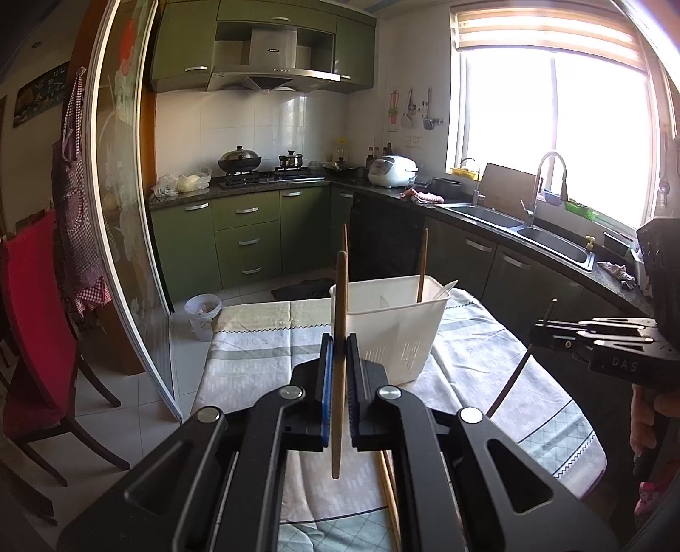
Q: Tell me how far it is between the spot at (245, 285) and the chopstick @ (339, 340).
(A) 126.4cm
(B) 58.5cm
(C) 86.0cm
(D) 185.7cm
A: (D) 185.7cm
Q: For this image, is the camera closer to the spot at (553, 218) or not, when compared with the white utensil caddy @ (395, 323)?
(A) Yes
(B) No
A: (B) No
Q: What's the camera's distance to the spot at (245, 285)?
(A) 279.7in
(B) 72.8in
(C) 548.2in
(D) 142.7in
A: (B) 72.8in
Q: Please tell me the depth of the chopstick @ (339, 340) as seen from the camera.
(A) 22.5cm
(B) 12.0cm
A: (B) 12.0cm
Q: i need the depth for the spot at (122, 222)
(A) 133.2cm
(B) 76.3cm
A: (B) 76.3cm
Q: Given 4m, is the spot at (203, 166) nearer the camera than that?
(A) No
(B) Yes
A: (B) Yes
